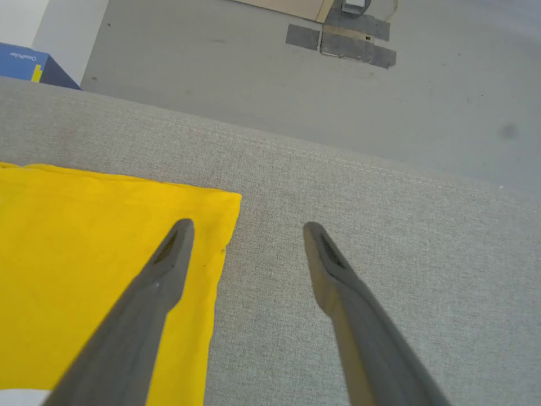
For the spot at 390,85 and the spot at 181,365, whose distance to the camera is larger? Tell me briefly. I'd go with the spot at 390,85.
How much farther off is the spot at 418,78 than the garment located at 46,265? Tell me briefly. 486mm more distance.
Tell me the distance between the camera and the spot at 216,379. Tell me briefly. I'd estimate 170mm.
Say the depth of the spot at 430,211. Tell me briefly. It's 223mm away.
how far the garment located at 46,265 from the spot at 276,280
Tell me briefly. Around 147mm.
